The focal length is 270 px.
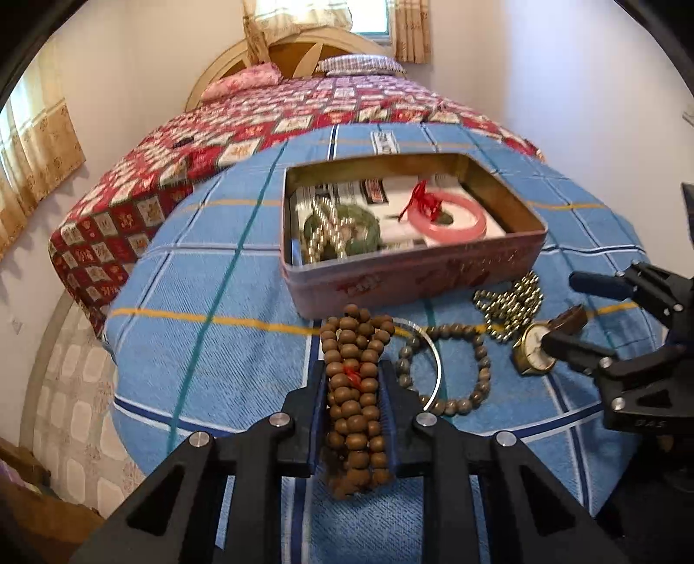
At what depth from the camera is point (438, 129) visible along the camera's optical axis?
390mm

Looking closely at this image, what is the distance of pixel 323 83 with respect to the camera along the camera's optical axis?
1125mm

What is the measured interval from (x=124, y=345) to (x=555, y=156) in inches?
75.68

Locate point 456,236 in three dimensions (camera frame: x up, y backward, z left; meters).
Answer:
(0.054, -0.215, -0.093)

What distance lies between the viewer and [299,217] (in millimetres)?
250

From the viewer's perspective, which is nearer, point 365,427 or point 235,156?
point 365,427

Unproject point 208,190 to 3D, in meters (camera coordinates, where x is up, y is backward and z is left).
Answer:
(0.145, -0.299, 0.188)

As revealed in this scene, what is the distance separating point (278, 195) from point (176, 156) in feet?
1.61

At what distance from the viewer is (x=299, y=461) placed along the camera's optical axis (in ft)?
0.21

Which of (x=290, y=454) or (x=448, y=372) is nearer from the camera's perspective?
(x=290, y=454)

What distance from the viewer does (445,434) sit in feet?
0.22

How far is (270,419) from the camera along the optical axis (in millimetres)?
75

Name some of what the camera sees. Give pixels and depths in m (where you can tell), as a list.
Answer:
- pink tin box [417, 278]: 0.168 m
- silver bangle [434, 369]
- long brown wooden bead strand [354, 391]
- red patterned cover [269, 122]: 0.520 m
- grey-brown bead bracelet [482, 378]

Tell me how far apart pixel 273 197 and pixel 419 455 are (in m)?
0.29

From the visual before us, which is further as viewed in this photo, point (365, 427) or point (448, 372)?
point (448, 372)

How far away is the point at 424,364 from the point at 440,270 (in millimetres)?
61

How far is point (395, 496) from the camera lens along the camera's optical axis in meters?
0.10

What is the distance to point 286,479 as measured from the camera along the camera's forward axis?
0.348ft
